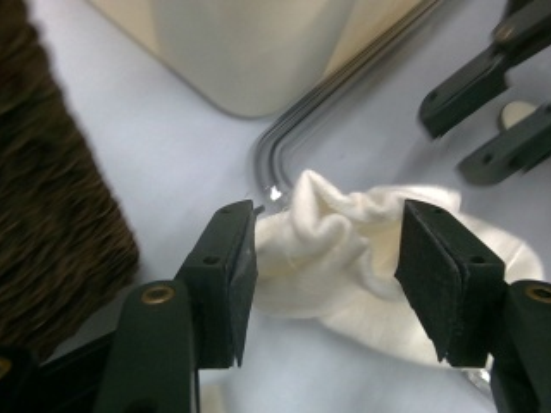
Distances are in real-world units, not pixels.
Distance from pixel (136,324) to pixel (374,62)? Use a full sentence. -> The direct distance between pixel (374,62) and pixel (136,324) works out to 20.6 cm.
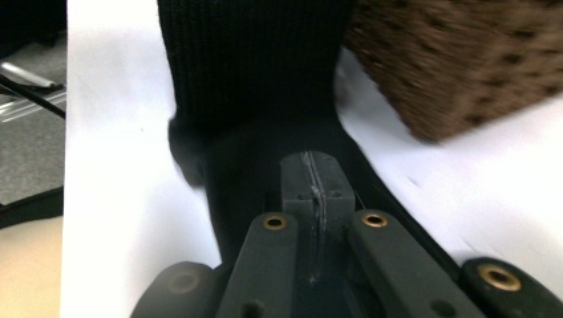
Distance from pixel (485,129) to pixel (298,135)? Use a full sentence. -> The direct distance between pixel (298,135) and pixel (485,129) works out to 9.9 cm.
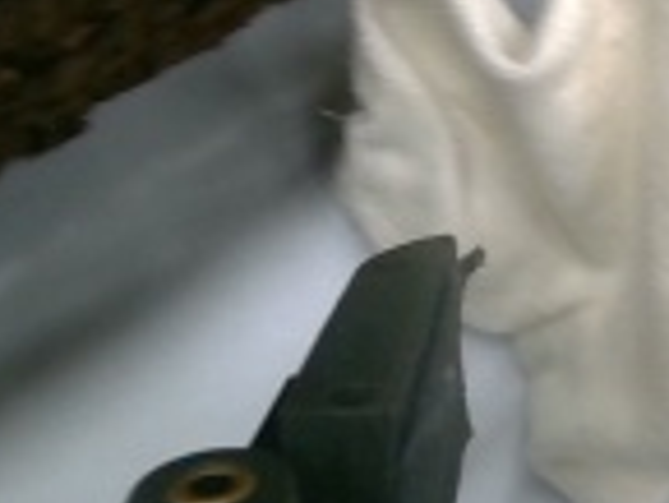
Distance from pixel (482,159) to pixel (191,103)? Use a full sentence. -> The direct distance between pixel (191,103) and pixel (482,159) works out to 6.1 cm.
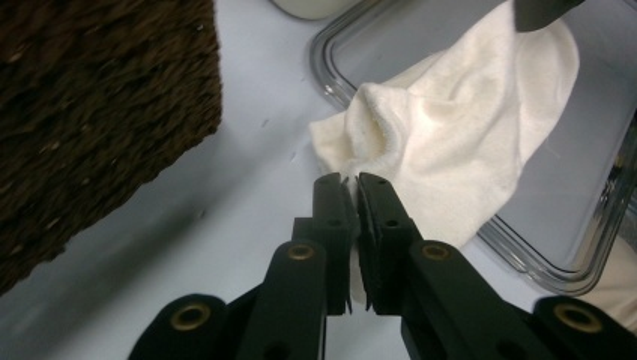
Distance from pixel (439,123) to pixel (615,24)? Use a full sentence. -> The direct distance between pixel (615,24) and pixel (439,123) works out to 28.1 cm.
